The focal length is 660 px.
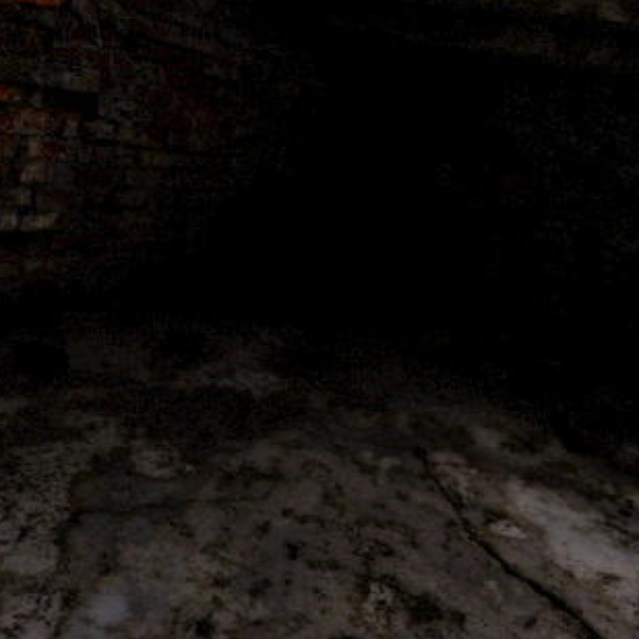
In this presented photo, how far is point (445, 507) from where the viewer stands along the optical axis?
1.97 metres

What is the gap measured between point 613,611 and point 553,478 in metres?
0.68

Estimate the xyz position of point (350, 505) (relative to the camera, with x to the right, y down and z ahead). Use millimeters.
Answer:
(97, 541, 1889)

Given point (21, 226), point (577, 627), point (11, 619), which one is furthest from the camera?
point (21, 226)

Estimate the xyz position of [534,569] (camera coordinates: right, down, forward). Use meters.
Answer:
(0.59, 0.69, 1.74)

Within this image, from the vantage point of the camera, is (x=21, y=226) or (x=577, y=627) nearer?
(x=577, y=627)

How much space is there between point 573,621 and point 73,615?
1.15m

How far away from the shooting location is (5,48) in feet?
8.39

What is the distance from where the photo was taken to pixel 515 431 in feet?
8.61

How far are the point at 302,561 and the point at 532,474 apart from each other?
1.04m

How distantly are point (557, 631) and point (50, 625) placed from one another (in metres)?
1.12

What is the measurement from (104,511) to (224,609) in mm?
439

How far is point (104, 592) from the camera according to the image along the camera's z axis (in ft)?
4.63

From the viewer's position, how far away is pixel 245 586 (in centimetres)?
150

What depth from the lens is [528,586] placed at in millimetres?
1665

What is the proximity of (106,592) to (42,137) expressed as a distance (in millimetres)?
2012

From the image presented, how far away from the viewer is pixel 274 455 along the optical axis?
2087 mm

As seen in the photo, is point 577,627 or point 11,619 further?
point 577,627

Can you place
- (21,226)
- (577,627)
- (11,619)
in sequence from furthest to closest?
(21,226)
(577,627)
(11,619)

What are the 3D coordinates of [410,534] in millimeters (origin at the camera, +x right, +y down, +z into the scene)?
(259, 601, 1800)

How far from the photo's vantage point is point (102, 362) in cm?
253

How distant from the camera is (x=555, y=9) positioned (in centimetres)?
268
